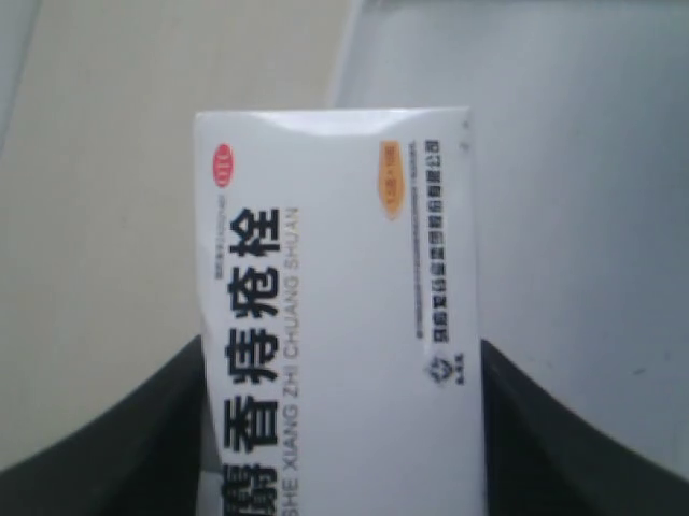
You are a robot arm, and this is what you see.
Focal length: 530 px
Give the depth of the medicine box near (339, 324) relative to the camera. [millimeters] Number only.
93

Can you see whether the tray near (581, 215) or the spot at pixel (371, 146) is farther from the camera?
tray near (581, 215)

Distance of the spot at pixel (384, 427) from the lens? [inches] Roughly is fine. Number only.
3

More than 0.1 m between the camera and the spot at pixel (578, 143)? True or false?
true

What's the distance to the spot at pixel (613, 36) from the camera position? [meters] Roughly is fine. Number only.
0.21

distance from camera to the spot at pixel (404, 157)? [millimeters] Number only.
96

